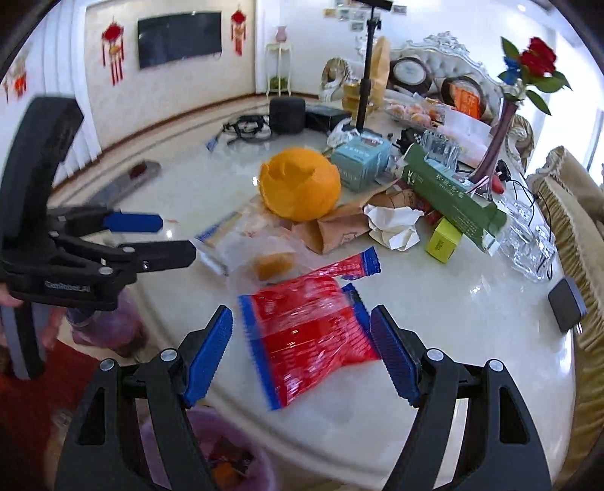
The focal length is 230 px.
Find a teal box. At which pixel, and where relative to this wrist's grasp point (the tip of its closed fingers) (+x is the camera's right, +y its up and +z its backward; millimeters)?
(361, 159), offset (67, 142, -127)

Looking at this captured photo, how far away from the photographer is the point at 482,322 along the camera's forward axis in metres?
0.159

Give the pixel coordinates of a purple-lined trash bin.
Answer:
(227, 453)

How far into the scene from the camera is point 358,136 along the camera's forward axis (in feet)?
0.957

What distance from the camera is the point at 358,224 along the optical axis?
0.214 m

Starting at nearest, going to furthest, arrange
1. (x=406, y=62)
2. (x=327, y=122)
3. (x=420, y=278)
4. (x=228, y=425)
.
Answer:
(x=228, y=425)
(x=420, y=278)
(x=327, y=122)
(x=406, y=62)

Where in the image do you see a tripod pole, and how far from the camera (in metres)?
(366,79), 0.350 metres

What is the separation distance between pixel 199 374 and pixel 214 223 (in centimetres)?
18.8

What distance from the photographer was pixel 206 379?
0.238ft

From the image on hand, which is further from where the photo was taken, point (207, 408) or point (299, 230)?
point (299, 230)

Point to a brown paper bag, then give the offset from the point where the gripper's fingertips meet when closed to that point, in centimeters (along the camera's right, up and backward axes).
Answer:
(340,227), offset (3.3, 5.6, -8.1)

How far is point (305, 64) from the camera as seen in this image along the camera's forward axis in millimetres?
2723

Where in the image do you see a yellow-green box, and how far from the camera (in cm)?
[444,240], 19.7 cm

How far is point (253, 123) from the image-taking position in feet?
1.342

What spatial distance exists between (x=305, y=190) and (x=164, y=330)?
0.517ft

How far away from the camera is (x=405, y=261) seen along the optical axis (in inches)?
8.21

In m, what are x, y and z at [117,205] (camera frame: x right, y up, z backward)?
(-0.275, 0.063, -0.256)

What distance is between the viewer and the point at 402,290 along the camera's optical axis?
0.606ft

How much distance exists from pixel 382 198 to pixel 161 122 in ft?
10.418

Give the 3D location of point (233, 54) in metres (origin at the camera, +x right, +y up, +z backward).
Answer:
(-1.028, 2.823, -2.377)

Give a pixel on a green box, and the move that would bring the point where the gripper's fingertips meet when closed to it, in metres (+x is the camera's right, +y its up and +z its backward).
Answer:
[449, 193], offset (0.149, 0.093, -0.069)

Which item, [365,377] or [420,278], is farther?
[420,278]

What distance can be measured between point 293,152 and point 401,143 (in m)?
0.332
